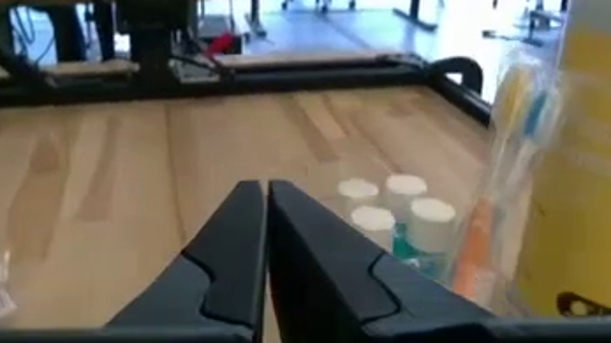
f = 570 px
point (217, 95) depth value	28.1 in
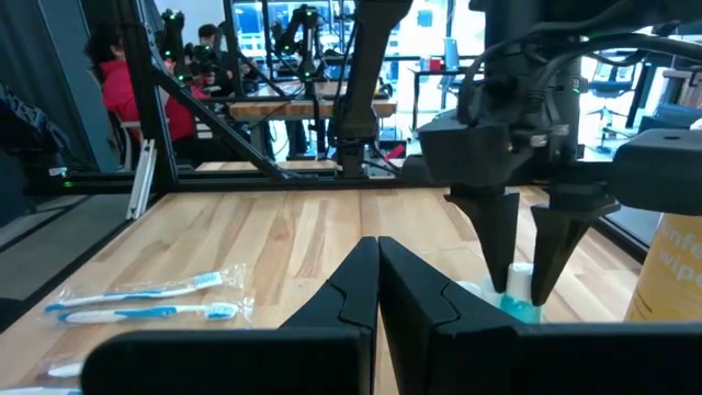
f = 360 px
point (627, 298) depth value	15.2 in
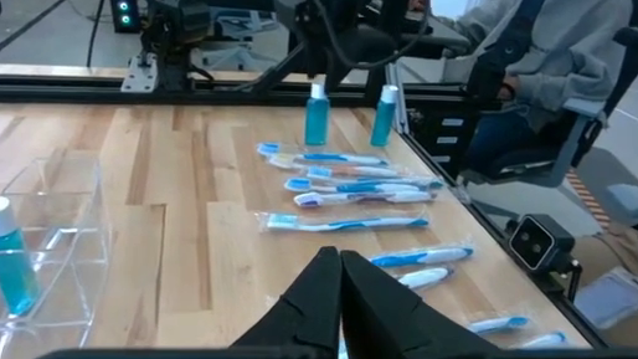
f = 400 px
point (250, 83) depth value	28.2 in
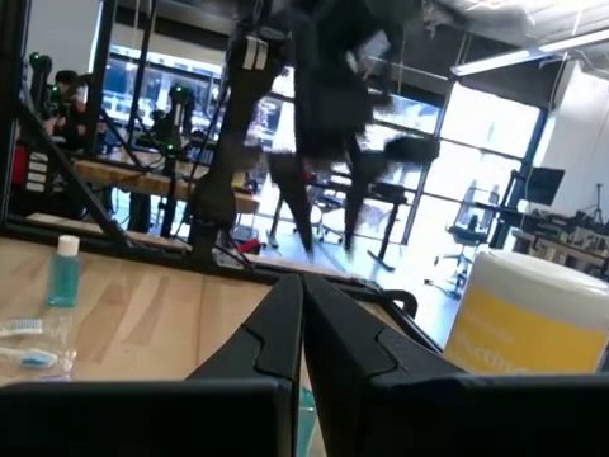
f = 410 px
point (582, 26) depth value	150.4 in
